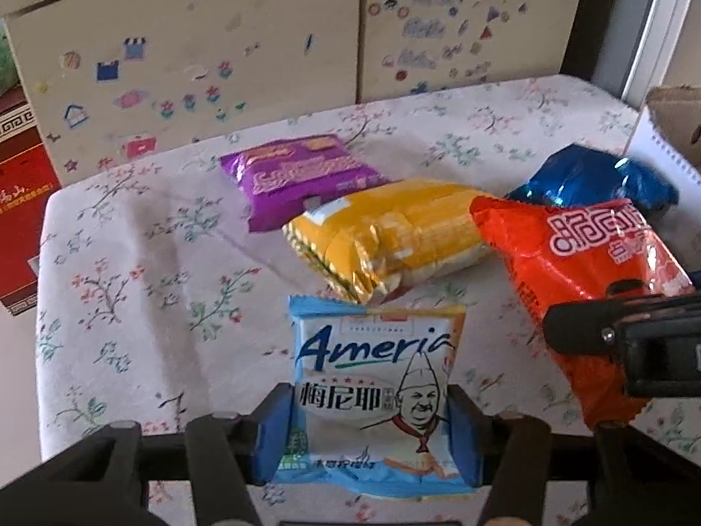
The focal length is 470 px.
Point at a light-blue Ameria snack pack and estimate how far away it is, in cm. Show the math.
Pixel: (369, 413)
Endpoints: (371, 494), (384, 310)
Size in the image = √((384 − 371)² + (494 − 310)²) = 184 px
Real size ≈ 5.2 cm
Depth = focal length × real size ÷ size in the image = 470 × 5.2 ÷ 184 = 13.3 cm
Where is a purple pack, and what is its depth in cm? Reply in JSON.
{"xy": [286, 177], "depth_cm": 26.2}
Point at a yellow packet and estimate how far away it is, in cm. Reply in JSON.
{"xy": [376, 243], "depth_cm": 20.5}
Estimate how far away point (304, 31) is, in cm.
31.6
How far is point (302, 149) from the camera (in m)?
0.30
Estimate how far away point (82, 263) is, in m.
0.26
